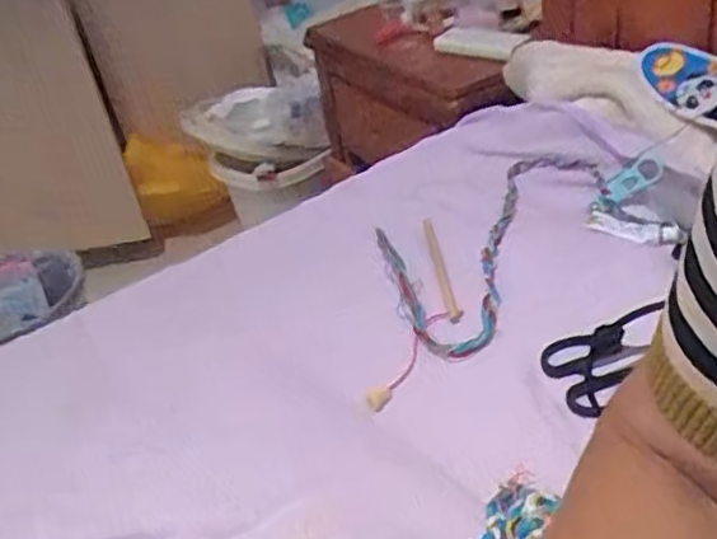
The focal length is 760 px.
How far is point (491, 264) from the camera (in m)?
0.686
